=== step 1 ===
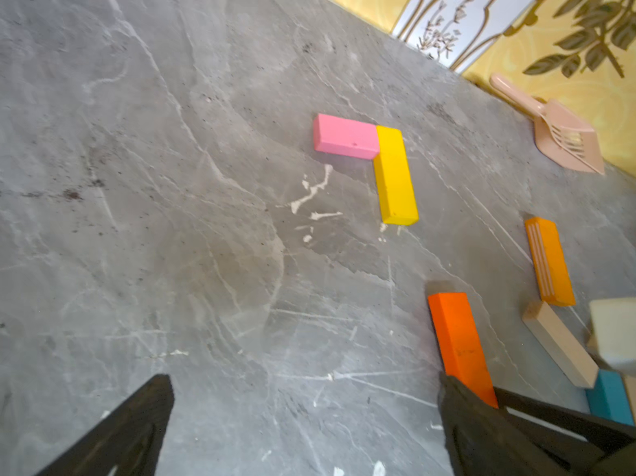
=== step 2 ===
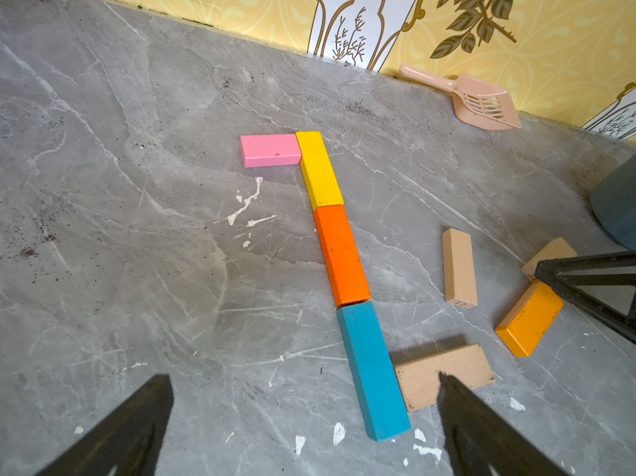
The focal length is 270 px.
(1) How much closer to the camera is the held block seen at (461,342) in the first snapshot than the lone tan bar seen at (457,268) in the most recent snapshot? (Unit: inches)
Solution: 2.5 in
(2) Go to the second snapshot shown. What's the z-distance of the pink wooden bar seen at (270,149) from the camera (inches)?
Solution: roughly 11.1 in
